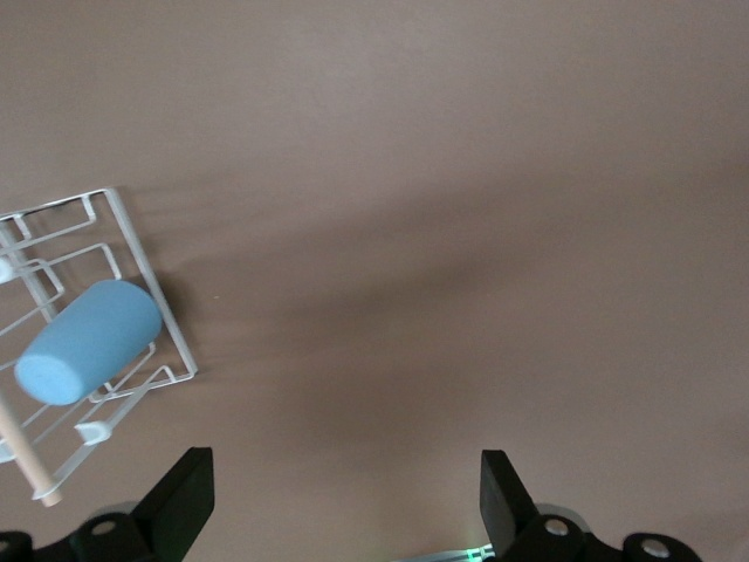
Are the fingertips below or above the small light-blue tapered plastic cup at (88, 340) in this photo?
In the photo, the fingertips are below the small light-blue tapered plastic cup at (88, 340).
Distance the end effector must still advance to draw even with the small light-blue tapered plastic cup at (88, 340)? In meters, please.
Around 0.210 m to go.
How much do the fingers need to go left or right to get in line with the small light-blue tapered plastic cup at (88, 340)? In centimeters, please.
Roughly 23.1 cm to the left for the small light-blue tapered plastic cup at (88, 340).
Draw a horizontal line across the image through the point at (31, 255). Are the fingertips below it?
Yes.
